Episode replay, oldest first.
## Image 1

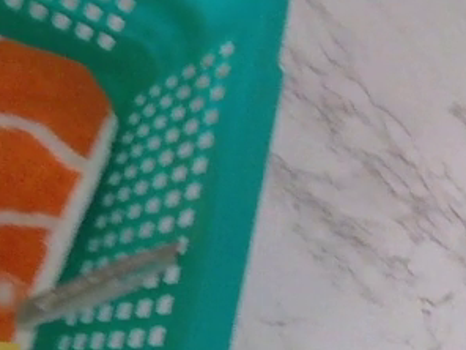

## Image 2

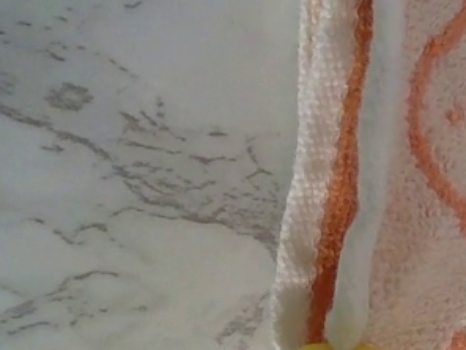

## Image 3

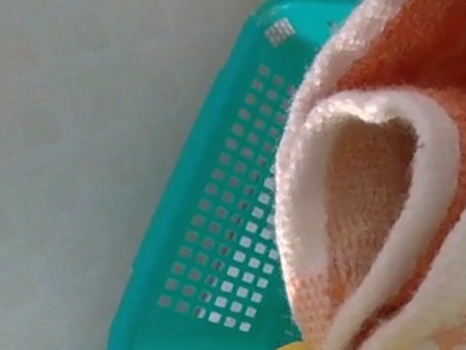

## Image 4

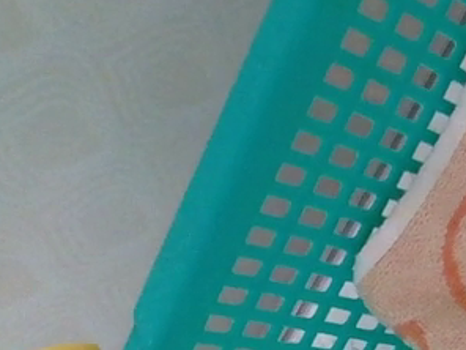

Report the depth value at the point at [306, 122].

About 17.1 cm from the camera.

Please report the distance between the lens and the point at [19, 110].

I'd estimate 22.7 cm.

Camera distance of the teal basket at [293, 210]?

18.3 cm or so.

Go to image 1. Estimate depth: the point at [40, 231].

24.8 cm or so.

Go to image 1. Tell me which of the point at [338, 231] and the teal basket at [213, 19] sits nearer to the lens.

The teal basket at [213, 19] is closer to the camera.

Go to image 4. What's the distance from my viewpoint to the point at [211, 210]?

Looks like 17.3 cm.

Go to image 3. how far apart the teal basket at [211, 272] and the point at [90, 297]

Straight line: 11.0 cm.

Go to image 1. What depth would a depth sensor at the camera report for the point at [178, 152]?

That's 25.1 cm.

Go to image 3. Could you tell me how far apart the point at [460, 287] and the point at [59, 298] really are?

Roughly 41.3 cm in a straight line.

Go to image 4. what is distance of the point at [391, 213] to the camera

Somewhere near 19.0 cm.

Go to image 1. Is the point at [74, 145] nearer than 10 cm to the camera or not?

no

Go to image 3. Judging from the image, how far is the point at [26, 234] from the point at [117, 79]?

Somewhere around 11.6 cm.

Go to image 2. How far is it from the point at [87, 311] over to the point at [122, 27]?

The distance is about 4.3 cm.

